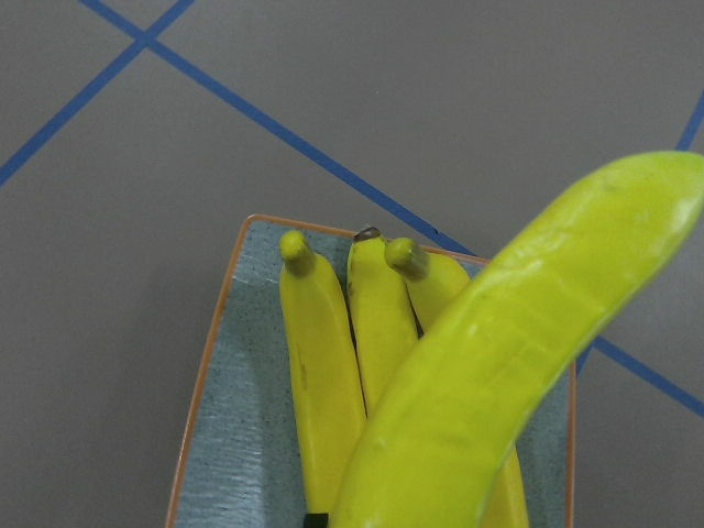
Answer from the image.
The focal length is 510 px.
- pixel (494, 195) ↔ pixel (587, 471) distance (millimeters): 203
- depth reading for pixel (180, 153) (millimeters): 379
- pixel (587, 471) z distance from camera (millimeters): 336
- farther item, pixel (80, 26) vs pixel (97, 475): pixel (80, 26)
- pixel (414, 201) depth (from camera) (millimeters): 383
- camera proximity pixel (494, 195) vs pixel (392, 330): pixel (392, 330)
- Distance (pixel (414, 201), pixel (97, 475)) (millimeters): 279
